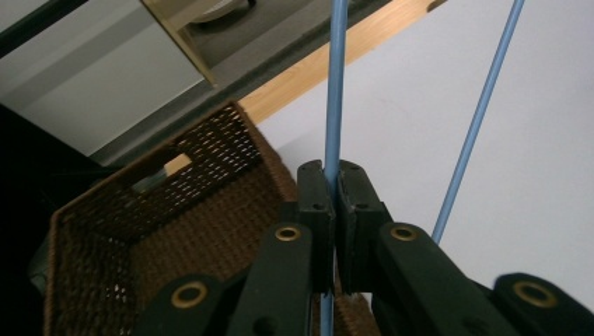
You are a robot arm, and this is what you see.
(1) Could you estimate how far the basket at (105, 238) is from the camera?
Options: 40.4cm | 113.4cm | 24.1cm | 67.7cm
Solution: 40.4cm
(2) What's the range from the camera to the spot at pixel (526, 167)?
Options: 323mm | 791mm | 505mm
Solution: 323mm
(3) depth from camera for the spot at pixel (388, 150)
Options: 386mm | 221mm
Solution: 386mm
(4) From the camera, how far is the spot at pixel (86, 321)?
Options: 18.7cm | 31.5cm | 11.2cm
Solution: 31.5cm
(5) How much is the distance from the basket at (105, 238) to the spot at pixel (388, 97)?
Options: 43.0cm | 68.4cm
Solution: 43.0cm
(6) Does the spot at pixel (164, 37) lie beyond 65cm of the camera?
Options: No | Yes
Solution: Yes
